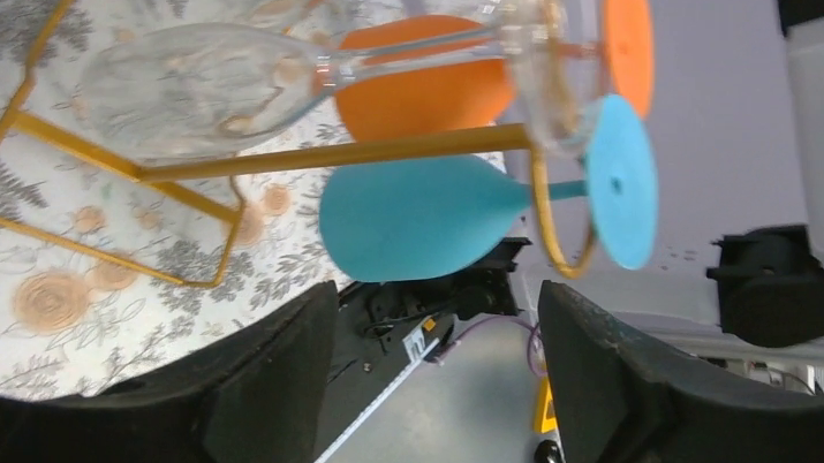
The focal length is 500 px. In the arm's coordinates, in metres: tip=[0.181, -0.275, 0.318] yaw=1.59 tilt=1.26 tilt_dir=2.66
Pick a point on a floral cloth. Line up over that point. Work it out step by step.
Floral cloth: at (72, 323)
Going straight down, the gripper lands at: (55, 288)
Offset right in the picture ≈ 0.011 m
Offset up in the picture ≈ -0.023 m
Picture right, in the arm's axes = (cos(yaw), sin(yaw)) = (cos(1.59), sin(1.59)) = (-0.019, 1.000)
Picture up, in the arm's axes = (-sin(yaw), cos(yaw)) = (-1.000, -0.019)
Move = offset right × picture right + offset up × picture up = 0.011 × (-0.019, 1.000) + (-0.023) × (-1.000, -0.019) = (0.023, 0.011) m
New position = tip + move = (0.181, -0.275) + (0.023, 0.011) = (0.204, -0.264) m
Distance to move = √(0.023² + 0.011²) = 0.025 m
Already lined up (within 0.02 m)? 0.025 ≥ 0.02, so no
